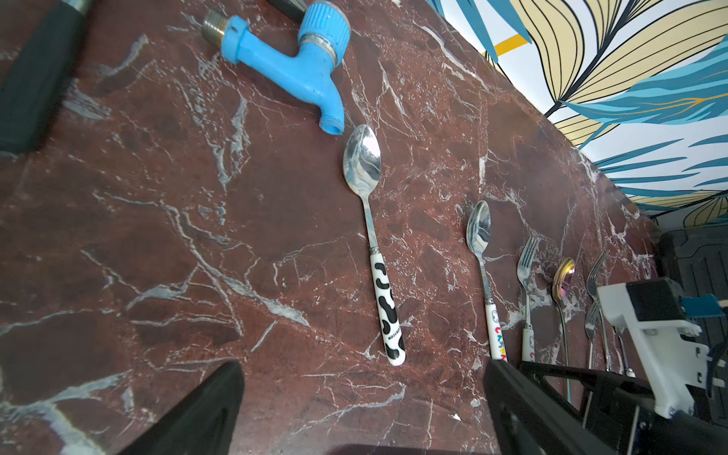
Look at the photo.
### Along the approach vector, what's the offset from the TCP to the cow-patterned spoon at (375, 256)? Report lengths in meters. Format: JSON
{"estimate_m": 0.115}

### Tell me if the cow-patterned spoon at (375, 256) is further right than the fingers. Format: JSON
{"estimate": true}

